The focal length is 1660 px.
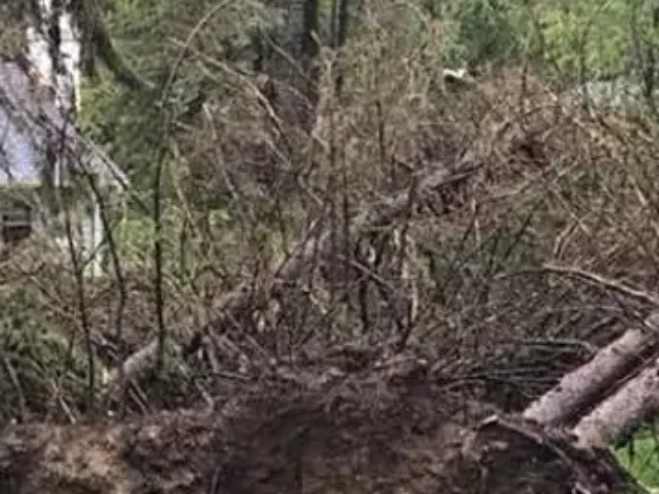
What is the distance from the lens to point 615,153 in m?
8.01

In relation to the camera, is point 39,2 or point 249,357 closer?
point 249,357

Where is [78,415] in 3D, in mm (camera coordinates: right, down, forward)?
(-1214, 816, 8014)

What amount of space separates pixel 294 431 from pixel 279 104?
4429 millimetres

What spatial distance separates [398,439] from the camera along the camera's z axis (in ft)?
19.0

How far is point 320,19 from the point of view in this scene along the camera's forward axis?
82.6 feet

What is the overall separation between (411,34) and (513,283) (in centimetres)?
197

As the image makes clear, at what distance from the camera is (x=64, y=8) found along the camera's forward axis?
1016 cm

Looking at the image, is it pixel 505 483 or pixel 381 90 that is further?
pixel 381 90

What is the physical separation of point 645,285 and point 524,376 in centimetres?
73

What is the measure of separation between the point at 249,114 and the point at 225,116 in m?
0.14

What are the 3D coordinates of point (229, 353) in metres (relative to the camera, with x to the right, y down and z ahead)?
(-0.49, 0.52, 8.04)

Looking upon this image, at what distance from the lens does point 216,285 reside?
8.87m

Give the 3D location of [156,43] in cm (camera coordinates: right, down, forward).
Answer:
(-182, -214, 1738)

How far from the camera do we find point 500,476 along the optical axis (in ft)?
19.1

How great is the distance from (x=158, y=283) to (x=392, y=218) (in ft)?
4.20

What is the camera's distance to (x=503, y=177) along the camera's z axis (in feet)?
28.7

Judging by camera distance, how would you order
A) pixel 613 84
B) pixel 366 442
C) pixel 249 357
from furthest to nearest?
1. pixel 613 84
2. pixel 249 357
3. pixel 366 442

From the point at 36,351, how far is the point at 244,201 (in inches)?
53.2

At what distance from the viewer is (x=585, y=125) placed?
8.30 meters

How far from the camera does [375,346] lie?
654 centimetres

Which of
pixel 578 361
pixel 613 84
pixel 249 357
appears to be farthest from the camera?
pixel 613 84
